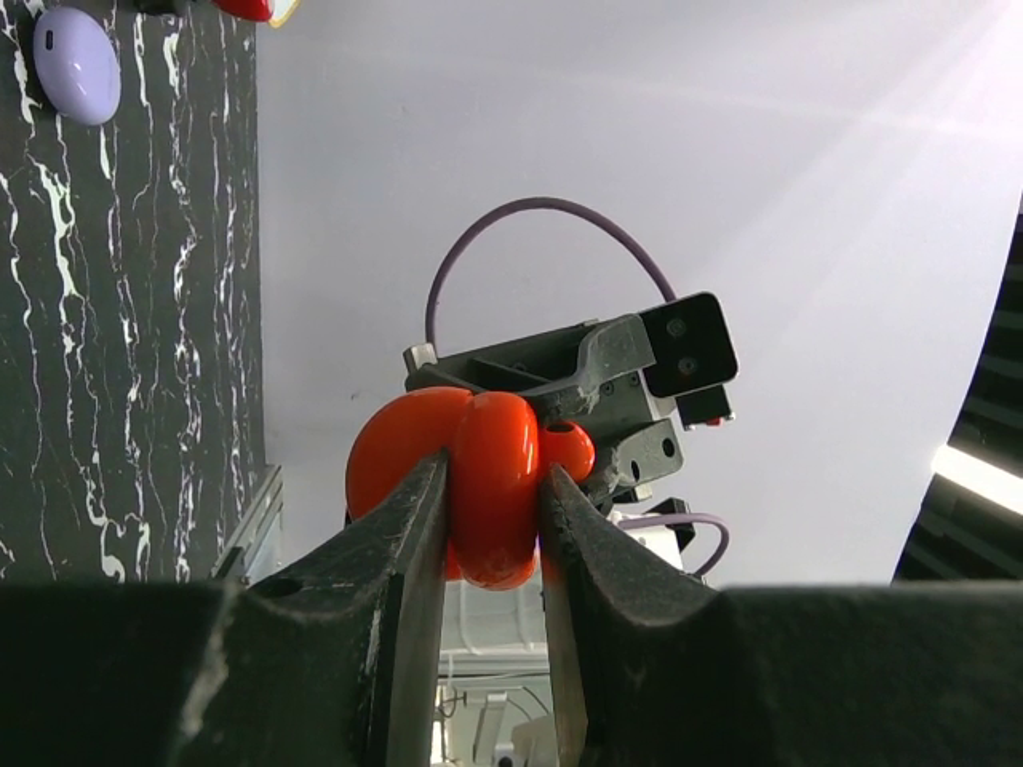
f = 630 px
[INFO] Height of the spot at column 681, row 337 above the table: 29.3 cm
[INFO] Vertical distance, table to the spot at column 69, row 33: 1.6 cm
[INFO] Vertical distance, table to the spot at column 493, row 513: 19.2 cm
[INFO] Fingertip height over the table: 19.4 cm
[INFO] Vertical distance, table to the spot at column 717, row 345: 30.7 cm
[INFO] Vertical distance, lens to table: 17.4 cm
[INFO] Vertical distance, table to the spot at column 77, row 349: 0.0 cm
